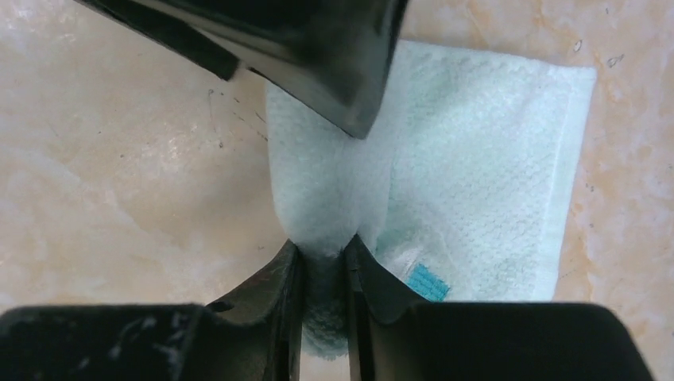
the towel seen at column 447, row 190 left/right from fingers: right: 5.5 cm
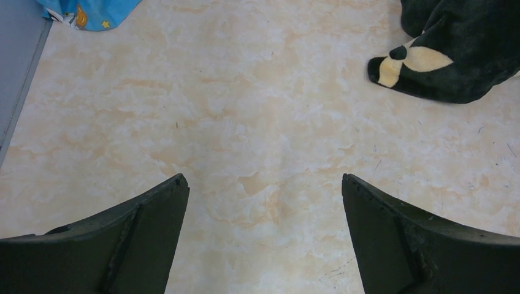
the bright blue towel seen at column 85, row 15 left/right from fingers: left: 26.5 cm
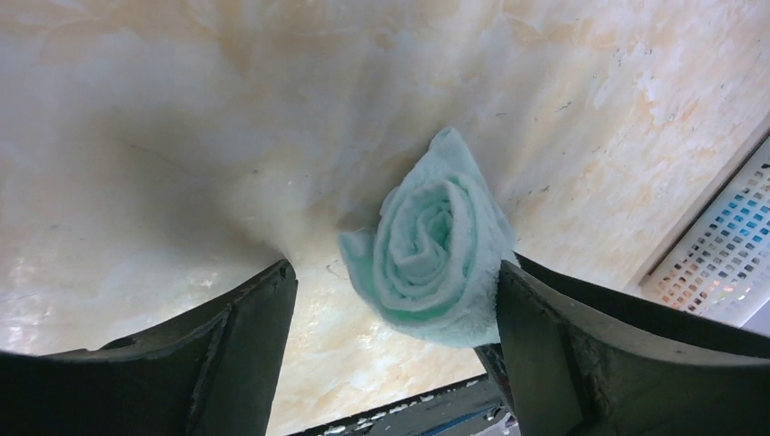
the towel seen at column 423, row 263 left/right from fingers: right: 1.1 cm
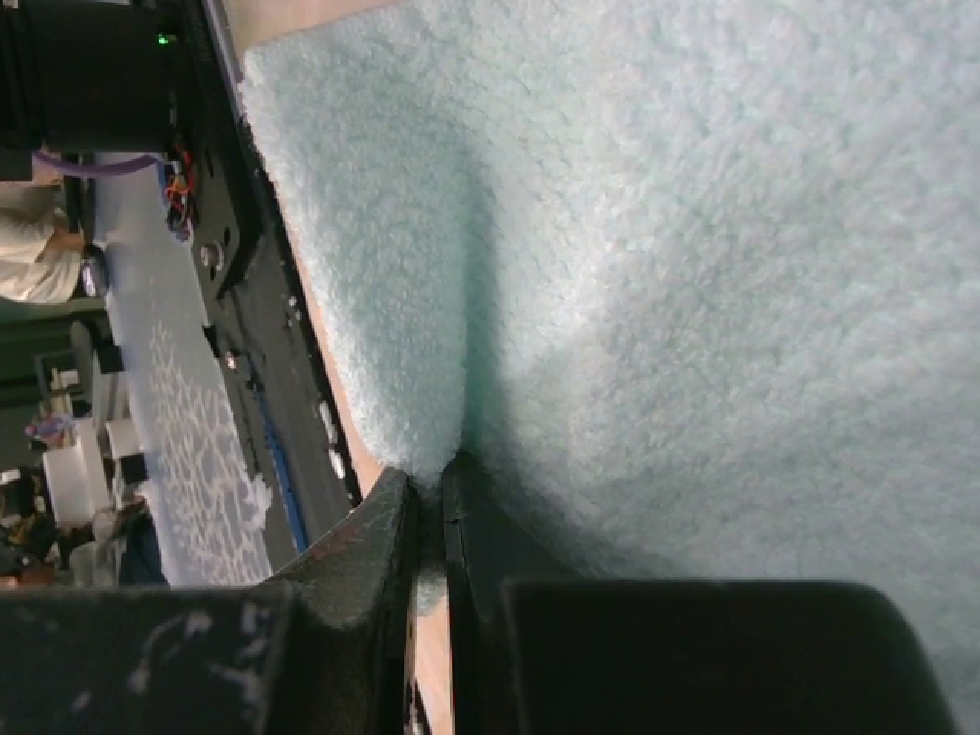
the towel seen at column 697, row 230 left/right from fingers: right: 3.3 cm
